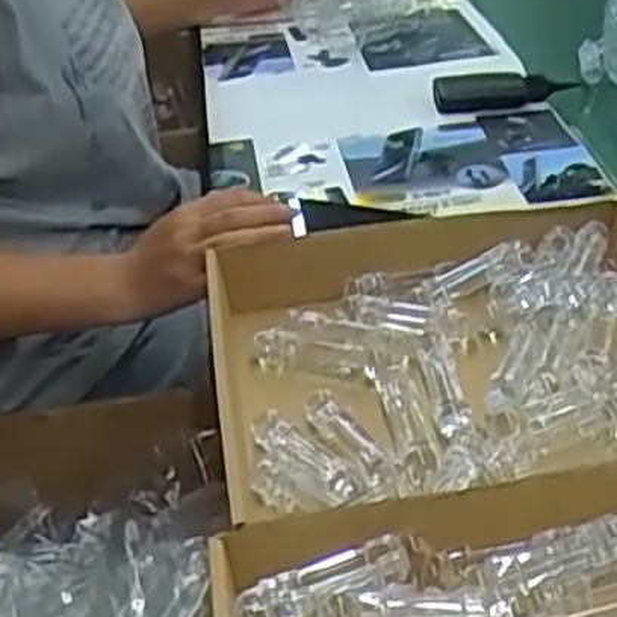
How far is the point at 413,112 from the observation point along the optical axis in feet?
3.565

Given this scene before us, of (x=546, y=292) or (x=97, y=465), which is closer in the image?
(x=546, y=292)

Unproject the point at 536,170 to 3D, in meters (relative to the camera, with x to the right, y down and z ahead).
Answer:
(0.203, -0.124, 0.885)

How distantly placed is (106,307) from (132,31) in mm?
369

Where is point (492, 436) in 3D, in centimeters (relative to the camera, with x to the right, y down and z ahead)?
(10.6, 7.4, 57.0)

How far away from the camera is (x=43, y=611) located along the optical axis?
691mm

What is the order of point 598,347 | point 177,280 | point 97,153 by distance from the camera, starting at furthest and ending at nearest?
point 97,153 > point 177,280 > point 598,347

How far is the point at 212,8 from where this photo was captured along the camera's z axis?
1.228 metres

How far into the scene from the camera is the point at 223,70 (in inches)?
45.56

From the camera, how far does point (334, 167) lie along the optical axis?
0.928 metres

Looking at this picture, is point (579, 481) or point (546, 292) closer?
point (579, 481)

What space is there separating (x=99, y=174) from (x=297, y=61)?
320 mm

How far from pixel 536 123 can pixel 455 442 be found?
0.499 metres

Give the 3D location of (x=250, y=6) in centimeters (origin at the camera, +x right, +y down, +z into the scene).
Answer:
(-7.1, -37.6, 128.0)

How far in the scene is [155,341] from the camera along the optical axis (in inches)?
37.08

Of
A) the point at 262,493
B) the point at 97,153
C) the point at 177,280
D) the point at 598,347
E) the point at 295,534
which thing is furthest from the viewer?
the point at 97,153

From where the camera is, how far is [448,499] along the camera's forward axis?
0.493 metres

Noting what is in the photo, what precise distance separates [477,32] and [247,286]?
673mm

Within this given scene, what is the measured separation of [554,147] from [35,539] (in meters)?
0.558

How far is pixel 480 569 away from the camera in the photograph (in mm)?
479

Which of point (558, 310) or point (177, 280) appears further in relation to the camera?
point (177, 280)

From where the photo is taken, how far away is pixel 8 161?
0.882m

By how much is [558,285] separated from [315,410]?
197 mm
